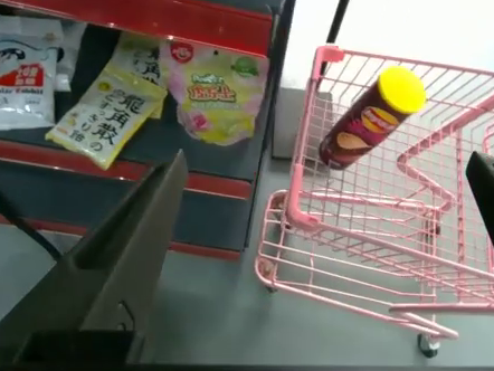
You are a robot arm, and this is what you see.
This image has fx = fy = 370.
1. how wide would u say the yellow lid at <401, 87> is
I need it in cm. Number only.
6.7
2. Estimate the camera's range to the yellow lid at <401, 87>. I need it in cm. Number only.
46.5
